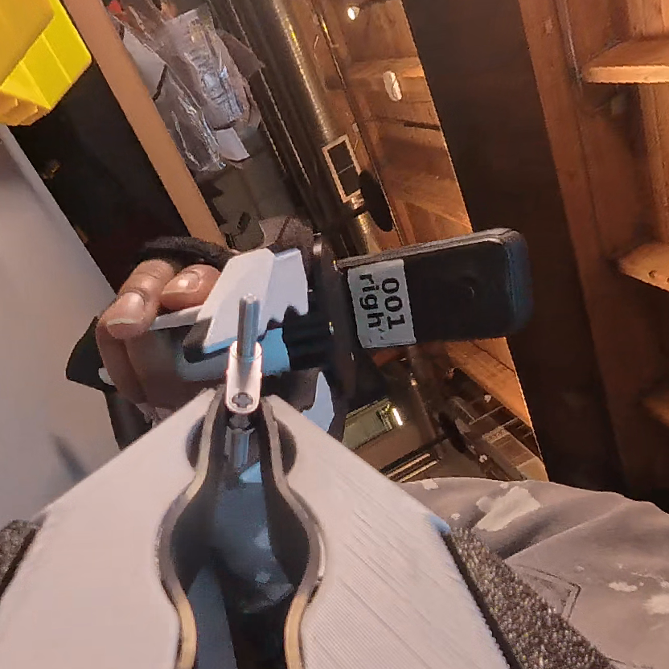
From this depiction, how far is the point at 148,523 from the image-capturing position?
3.50 inches

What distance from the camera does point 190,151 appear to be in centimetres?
78.8

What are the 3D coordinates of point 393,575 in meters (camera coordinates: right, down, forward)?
(0.008, 0.034, 0.084)

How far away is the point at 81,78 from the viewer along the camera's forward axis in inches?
26.93

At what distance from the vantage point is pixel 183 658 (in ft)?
0.22

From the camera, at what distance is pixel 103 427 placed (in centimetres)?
40.3

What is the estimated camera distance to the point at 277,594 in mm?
529

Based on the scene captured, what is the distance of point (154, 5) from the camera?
79.2 centimetres

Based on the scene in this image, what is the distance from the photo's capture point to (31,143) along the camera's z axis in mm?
705

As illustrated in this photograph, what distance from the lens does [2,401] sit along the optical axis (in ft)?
0.91
